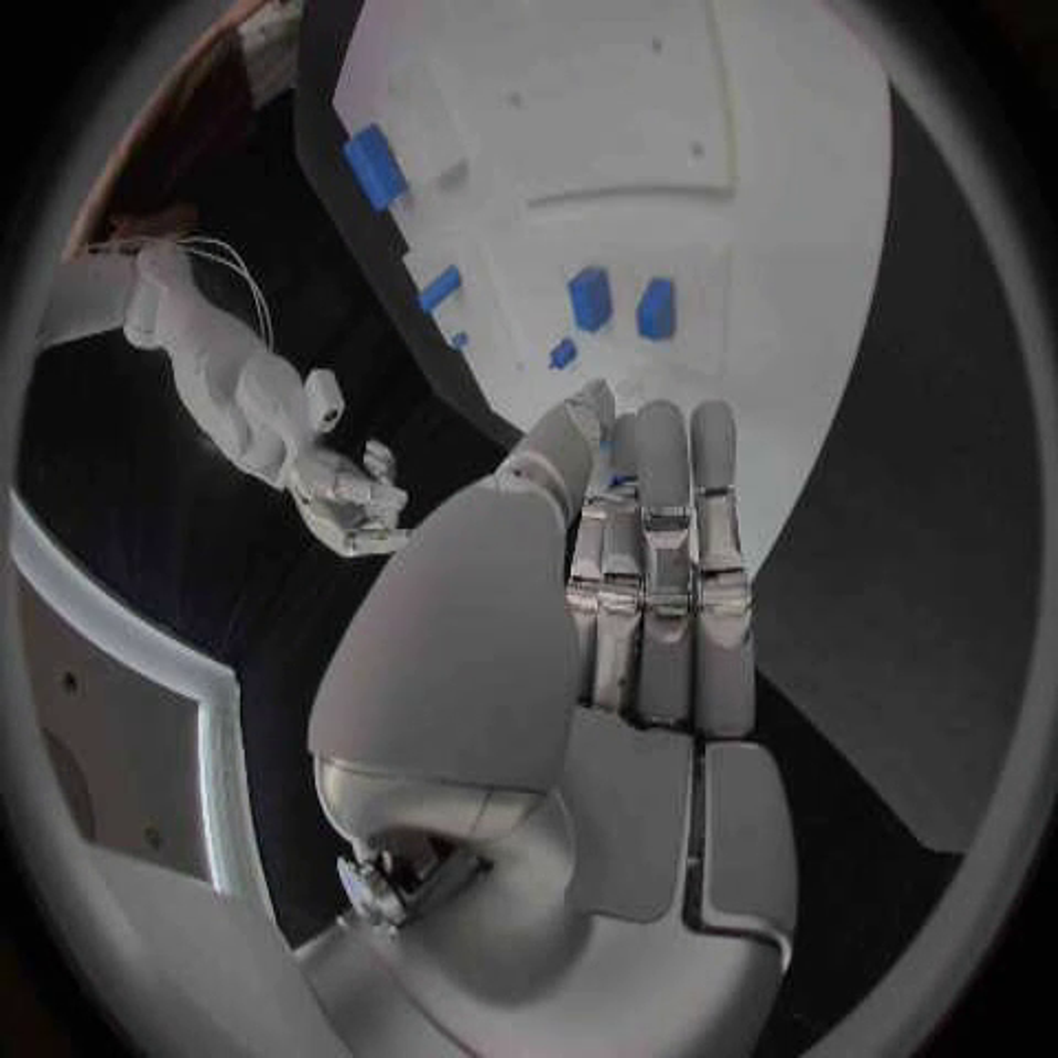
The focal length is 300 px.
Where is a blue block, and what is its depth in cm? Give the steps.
Location: (589, 292)
Endpoints: (585, 270), (597, 328)
Size in the image = √((597 - 585)² + (328 - 270)²) = 59 px
True size ≈ 2.3 cm
Depth = focal length · true size / size in the image = 300 · 2.3 / 59 = 11.7 cm
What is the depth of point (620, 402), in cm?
18.8
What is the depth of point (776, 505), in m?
0.131
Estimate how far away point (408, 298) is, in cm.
41.4
